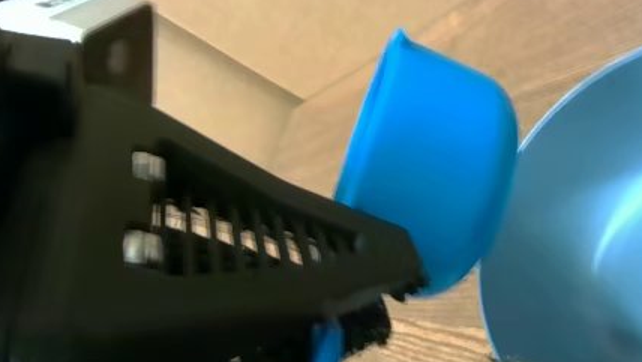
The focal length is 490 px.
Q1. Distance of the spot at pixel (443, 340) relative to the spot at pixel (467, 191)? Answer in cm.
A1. roughly 29.5 cm

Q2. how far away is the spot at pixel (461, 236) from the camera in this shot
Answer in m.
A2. roughly 0.122 m

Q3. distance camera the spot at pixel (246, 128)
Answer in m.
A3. roughly 0.960 m

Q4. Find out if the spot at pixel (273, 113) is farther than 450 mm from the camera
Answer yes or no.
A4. yes

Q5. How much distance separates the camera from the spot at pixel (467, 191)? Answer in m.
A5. roughly 0.121 m

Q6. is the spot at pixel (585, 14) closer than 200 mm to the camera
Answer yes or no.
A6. no

